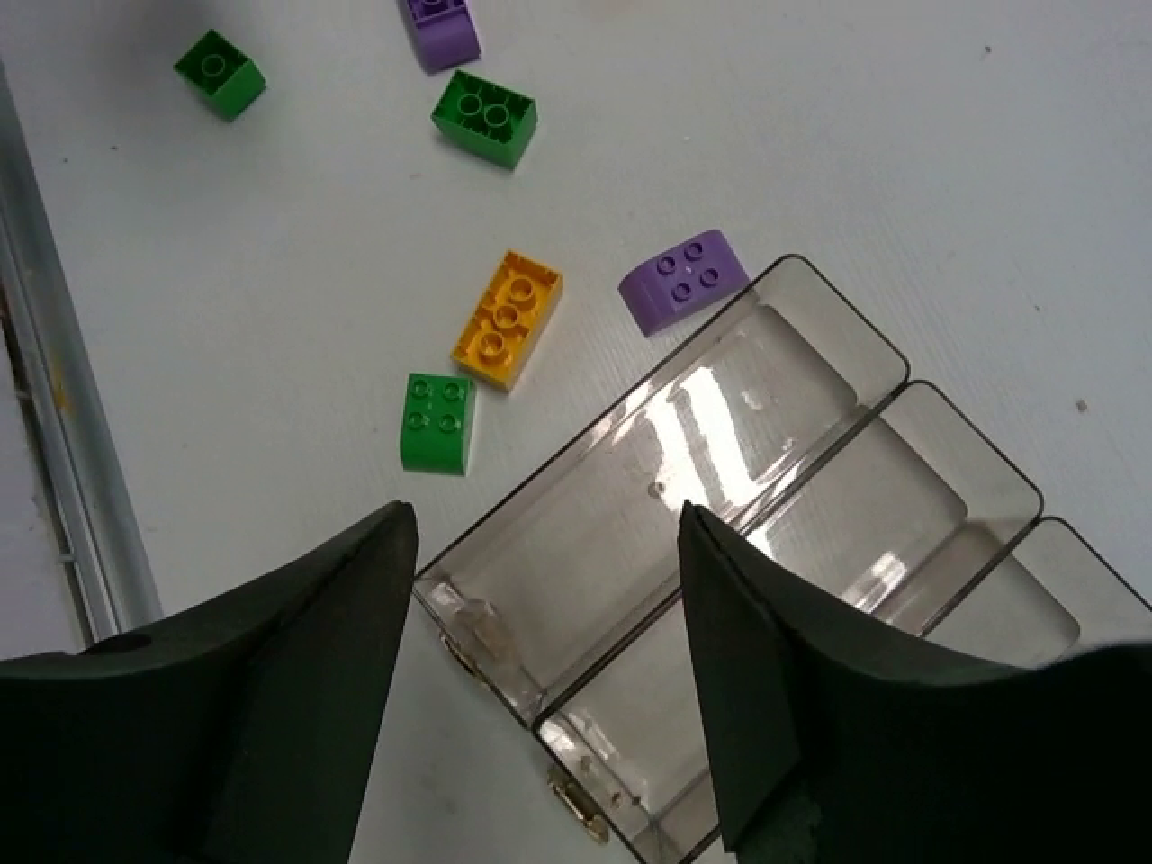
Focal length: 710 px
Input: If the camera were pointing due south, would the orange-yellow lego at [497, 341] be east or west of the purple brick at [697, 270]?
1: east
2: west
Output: 1
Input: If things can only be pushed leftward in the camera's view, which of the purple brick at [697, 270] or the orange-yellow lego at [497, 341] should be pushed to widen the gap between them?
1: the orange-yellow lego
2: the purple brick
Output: 1
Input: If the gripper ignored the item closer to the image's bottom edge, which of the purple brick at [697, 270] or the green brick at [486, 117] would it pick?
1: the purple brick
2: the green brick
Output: 2
